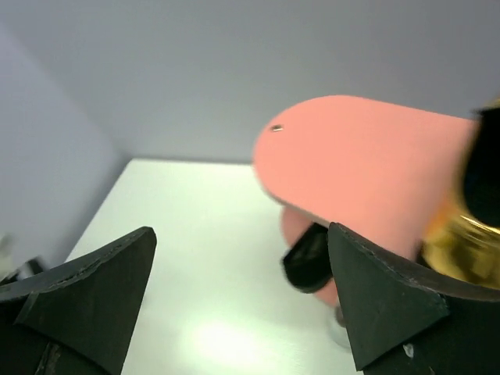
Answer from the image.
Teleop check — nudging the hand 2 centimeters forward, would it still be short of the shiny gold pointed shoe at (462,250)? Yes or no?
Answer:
No
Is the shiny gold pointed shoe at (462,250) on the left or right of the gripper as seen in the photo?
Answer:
right
